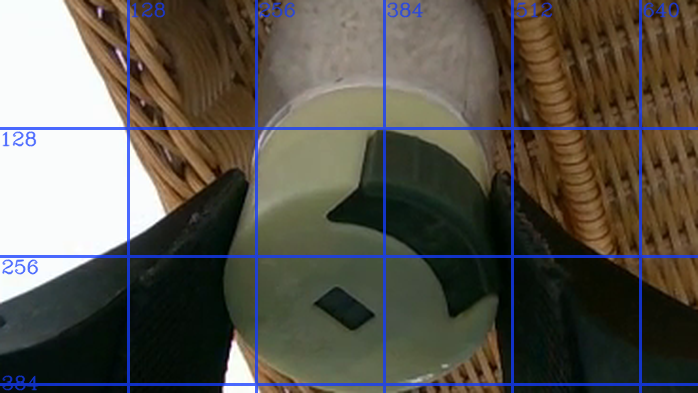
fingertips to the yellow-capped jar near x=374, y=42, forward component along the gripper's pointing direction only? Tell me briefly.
Estimated 0.7 inches.
